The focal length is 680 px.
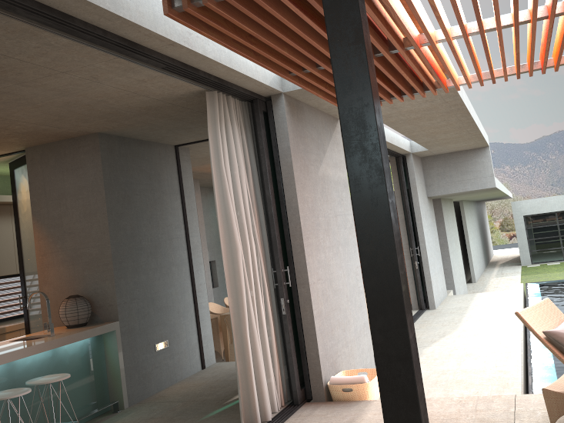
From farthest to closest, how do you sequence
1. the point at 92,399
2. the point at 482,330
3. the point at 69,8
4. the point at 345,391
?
1. the point at 482,330
2. the point at 92,399
3. the point at 345,391
4. the point at 69,8

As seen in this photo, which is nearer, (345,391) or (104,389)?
(345,391)

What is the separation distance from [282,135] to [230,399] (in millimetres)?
2720

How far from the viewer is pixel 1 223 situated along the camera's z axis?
350 inches

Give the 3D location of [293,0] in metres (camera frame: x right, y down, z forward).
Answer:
(0.06, -1.12, 3.57)

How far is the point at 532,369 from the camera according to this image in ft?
26.6

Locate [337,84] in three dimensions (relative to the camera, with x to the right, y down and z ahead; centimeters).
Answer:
(19, -43, 230)

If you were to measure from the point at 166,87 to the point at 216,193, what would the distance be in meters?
1.02

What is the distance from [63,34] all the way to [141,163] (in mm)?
4151

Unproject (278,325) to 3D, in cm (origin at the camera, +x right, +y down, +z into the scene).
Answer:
(-3, 109, 661)

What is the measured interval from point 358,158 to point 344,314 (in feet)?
17.9

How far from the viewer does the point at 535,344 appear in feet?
31.2

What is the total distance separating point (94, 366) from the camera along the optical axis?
23.0ft

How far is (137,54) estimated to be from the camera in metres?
4.52

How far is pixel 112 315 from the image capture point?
7261mm

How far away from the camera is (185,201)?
901cm

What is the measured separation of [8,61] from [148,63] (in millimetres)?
944

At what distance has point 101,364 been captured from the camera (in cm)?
713

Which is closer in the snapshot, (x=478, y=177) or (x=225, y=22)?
(x=225, y=22)

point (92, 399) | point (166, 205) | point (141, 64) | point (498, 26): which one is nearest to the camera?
point (498, 26)

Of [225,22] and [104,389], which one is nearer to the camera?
[225,22]

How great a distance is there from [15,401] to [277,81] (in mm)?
3728

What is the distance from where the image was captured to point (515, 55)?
218 inches
